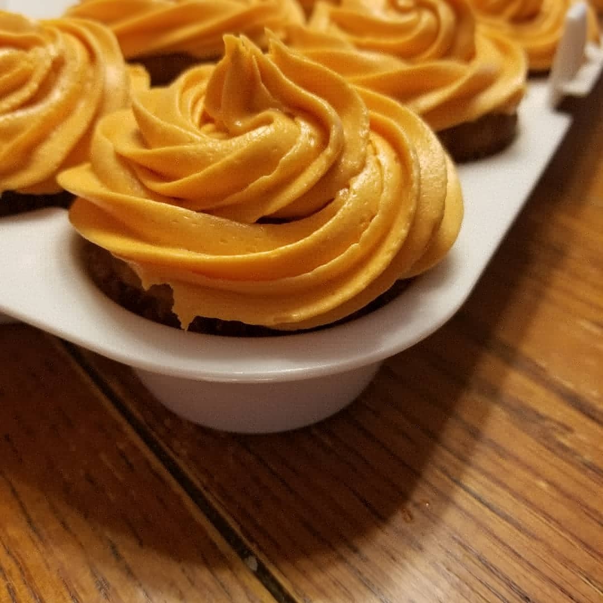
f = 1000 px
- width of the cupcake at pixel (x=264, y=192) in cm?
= 7.5
